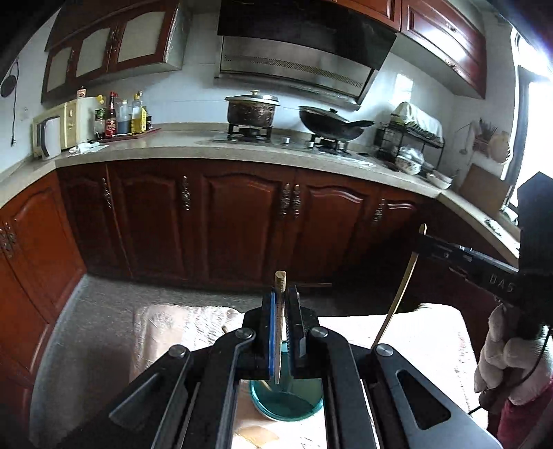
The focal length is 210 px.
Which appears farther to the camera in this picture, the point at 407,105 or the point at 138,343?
the point at 407,105

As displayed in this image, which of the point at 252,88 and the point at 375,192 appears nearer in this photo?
the point at 375,192

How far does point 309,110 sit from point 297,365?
1.00m

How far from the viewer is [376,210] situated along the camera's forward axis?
2.965 feet

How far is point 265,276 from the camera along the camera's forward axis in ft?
3.50

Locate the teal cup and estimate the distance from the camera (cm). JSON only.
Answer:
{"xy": [287, 402], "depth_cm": 24.8}

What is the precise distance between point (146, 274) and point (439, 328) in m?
1.30

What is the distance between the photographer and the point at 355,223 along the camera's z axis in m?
0.93

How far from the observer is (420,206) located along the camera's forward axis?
2.990 ft

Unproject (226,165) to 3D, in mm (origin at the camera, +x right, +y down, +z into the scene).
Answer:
(-181, -263, 736)

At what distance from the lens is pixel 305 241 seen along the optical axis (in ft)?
3.15

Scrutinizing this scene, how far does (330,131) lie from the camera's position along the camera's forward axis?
33.81 inches

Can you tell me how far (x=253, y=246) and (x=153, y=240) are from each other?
1.582 ft

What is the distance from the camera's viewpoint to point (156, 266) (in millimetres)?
973

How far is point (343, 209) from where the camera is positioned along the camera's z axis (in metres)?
0.88

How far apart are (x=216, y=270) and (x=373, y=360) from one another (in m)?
1.02

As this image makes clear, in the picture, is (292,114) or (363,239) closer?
(363,239)

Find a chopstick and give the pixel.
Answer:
(279, 332)

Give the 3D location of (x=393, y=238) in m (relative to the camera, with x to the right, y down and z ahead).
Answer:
(0.623, 0.004, 1.003)
